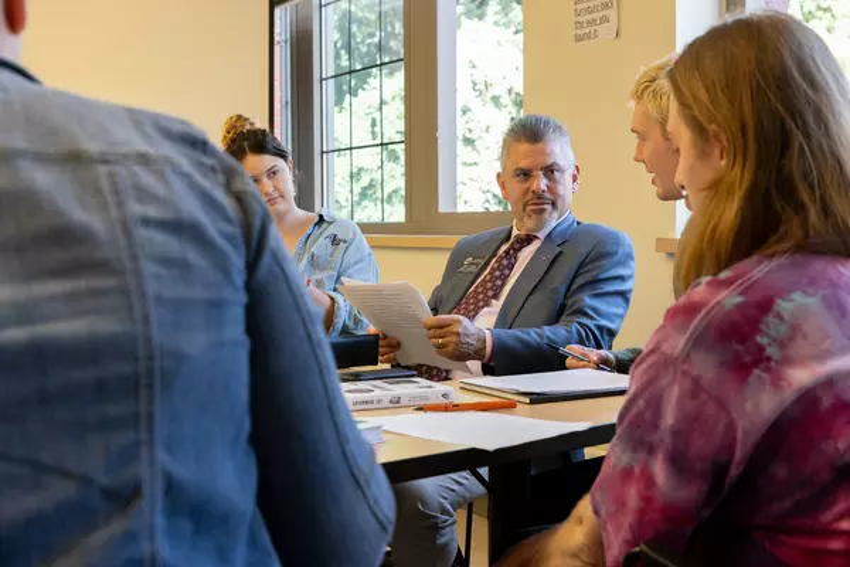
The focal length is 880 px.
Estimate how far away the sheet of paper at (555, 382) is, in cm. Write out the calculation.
Opposite edges: (463, 384), (628, 378)
Real span ≈ 32.3 cm
Apparent span = √((628 − 463)² + (384 − 378)²) = 165 px
Distance = focal length × real span ÷ apparent span = 880 × 32.3 ÷ 165 = 172.3 cm
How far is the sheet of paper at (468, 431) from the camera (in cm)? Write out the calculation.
Opposite edges: (383, 428), (589, 428)
Real span ≈ 31.0 cm
Apparent span = 589 − 383 = 206 px
Distance = focal length × real span ÷ apparent span = 880 × 31.0 ÷ 206 = 132.4 cm
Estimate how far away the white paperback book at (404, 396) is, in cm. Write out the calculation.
Opposite edges: (343, 396), (453, 388)
Real span ≈ 19.4 cm
Apparent span = √((453 − 343)² + (396 − 388)²) = 110 px
Distance = focal length × real span ÷ apparent span = 880 × 19.4 ÷ 110 = 155.2 cm
